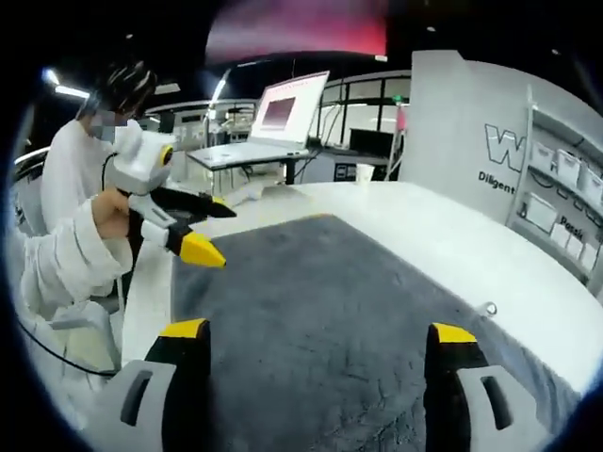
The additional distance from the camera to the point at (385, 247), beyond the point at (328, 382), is 173 millimeters.
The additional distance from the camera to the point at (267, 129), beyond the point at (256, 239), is 295 millimeters.
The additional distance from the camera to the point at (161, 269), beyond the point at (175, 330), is 145 millimeters.
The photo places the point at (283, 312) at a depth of 185 millimeters.
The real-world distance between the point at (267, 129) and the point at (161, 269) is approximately 556 millimeters.
